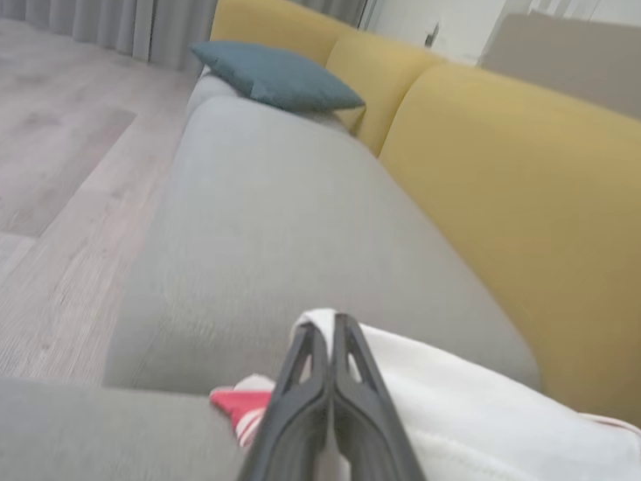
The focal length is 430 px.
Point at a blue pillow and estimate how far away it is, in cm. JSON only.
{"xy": [275, 76], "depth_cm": 136.9}
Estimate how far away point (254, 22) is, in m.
2.315
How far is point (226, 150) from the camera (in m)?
0.826
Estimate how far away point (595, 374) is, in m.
0.586
